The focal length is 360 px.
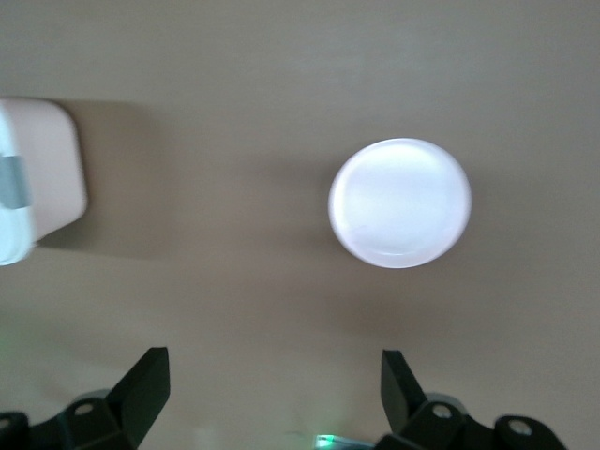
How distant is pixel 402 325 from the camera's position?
57.3 centimetres

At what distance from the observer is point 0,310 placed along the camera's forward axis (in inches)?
28.64

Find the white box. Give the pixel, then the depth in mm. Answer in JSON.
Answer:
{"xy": [28, 183], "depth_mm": 466}

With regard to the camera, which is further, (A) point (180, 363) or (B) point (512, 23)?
(A) point (180, 363)

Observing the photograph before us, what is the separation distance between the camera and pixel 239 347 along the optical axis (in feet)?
2.113

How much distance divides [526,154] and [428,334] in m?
0.297

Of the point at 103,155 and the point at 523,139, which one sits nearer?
the point at 523,139

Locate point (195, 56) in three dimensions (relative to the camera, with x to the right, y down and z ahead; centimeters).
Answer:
(-15.1, -23.9, 50.8)

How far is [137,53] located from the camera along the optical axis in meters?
0.521

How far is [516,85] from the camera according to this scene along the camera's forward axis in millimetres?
447

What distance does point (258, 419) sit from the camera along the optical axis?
0.687 meters

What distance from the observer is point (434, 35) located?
447 mm

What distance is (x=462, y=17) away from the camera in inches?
17.16

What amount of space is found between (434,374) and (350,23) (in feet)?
1.767

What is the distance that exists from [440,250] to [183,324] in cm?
45.6

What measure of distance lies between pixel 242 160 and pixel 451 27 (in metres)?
0.325

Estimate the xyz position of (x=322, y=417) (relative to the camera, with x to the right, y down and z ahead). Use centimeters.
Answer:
(3.7, 34.8, 65.7)

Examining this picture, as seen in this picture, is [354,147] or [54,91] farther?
[54,91]

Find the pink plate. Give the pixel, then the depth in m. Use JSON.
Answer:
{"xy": [400, 202], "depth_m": 0.511}
